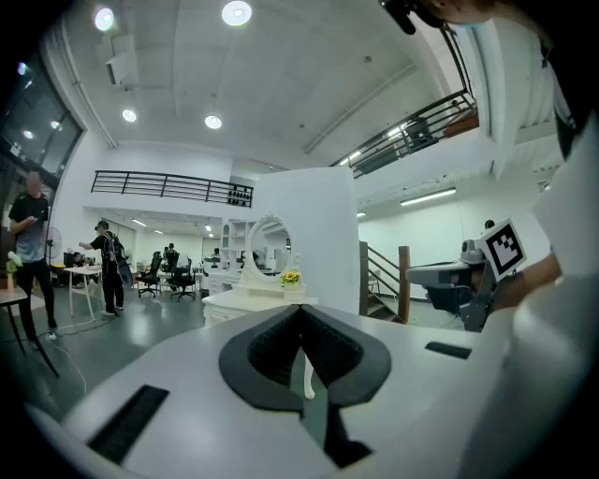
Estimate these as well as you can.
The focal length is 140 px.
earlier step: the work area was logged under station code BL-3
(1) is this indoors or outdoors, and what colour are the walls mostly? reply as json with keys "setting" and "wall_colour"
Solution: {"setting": "indoors", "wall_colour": "white"}
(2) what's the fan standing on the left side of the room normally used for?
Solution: blowing air to cool people
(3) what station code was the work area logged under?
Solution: the work area was logged under station code BL-3.
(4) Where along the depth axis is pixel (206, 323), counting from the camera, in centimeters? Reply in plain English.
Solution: The estimated depth of pixel (206, 323) from the camera is 103 cm.
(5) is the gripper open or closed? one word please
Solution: closed
